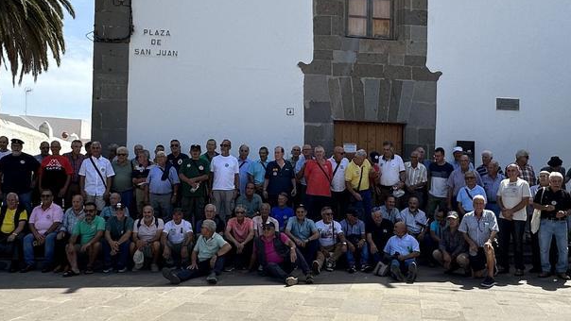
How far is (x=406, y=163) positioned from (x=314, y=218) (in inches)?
76.5

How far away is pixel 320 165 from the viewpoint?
8.73 metres

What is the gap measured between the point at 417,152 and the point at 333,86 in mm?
2127

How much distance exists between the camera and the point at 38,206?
8146mm

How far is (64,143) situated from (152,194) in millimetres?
19875

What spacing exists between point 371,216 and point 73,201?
4459mm

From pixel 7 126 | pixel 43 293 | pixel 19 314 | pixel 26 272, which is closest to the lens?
pixel 19 314

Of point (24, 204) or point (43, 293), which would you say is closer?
point (43, 293)

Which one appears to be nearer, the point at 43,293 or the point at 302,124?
the point at 43,293

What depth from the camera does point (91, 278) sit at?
7.22 meters

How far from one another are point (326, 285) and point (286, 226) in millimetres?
1405

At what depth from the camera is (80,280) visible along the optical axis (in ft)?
23.3

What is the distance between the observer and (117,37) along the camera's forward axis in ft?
32.4

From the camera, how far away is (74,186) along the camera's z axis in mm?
8754

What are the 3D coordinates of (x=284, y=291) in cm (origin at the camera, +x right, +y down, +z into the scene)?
(-2, 156, 657)

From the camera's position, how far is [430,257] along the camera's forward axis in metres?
8.49

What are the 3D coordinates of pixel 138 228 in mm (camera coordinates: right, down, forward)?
(-2126, 978, 7953)

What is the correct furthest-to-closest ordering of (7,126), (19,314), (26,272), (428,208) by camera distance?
(7,126), (428,208), (26,272), (19,314)

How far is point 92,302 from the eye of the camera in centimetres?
586

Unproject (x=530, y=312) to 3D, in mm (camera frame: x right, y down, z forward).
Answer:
(2529, 1575, 5737)

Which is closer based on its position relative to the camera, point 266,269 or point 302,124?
point 266,269

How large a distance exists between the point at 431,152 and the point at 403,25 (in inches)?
97.7

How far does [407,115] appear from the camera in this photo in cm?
1043
